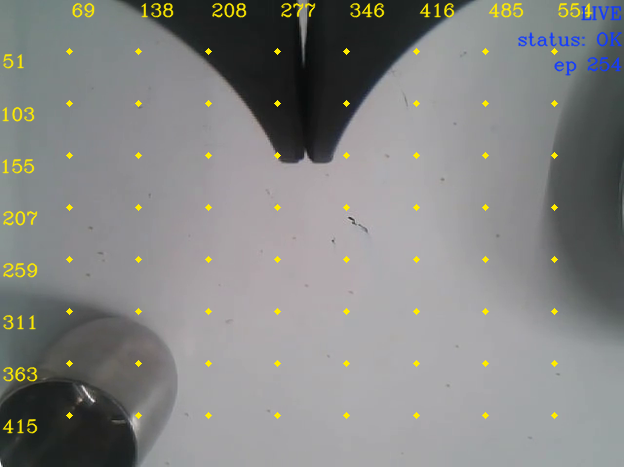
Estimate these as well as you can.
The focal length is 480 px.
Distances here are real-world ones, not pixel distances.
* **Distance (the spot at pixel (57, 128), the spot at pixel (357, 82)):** 8.6 inches
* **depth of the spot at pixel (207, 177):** 10.1 inches
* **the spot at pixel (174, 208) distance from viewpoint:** 10.3 inches
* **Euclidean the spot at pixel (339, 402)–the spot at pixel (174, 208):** 6.1 inches
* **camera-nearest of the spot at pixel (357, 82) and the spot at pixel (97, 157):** The spot at pixel (357, 82)
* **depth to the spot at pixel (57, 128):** 9.7 inches
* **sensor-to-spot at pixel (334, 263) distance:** 10.7 inches
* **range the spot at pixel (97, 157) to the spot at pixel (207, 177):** 2.2 inches
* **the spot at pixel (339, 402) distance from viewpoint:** 11.8 inches
